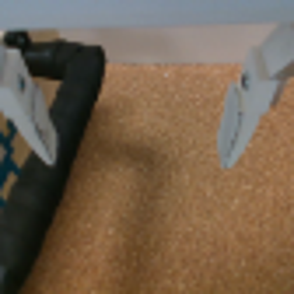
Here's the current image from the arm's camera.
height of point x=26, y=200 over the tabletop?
160 mm

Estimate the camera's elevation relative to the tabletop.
346 mm

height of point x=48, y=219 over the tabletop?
145 mm

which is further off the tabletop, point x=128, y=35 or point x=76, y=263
point x=128, y=35

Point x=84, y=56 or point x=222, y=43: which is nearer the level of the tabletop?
point x=222, y=43

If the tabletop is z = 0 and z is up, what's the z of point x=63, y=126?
159 mm

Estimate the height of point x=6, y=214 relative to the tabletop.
160 mm

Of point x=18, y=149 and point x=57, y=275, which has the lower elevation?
point x=57, y=275

